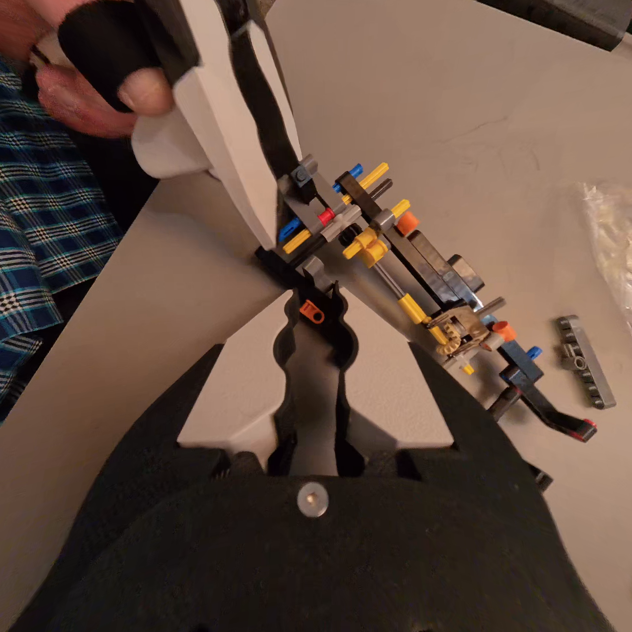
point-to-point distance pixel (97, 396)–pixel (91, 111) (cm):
13.7
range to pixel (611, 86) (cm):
21.9
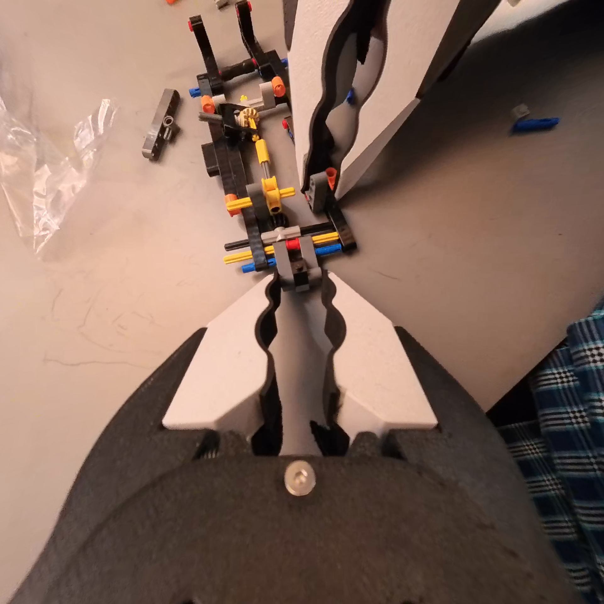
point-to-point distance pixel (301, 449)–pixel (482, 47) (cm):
29.0
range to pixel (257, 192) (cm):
13.6
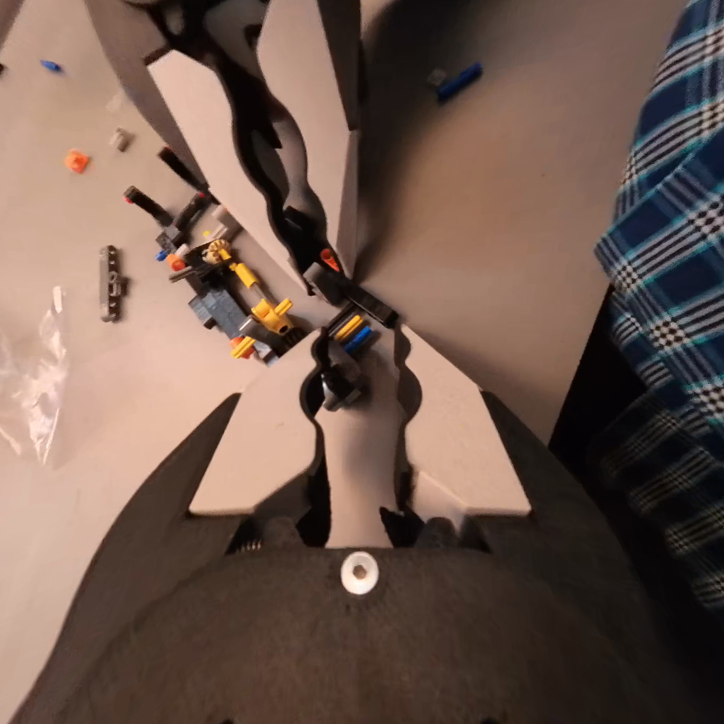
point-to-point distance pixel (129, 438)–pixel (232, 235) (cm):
14.2
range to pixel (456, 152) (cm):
15.9
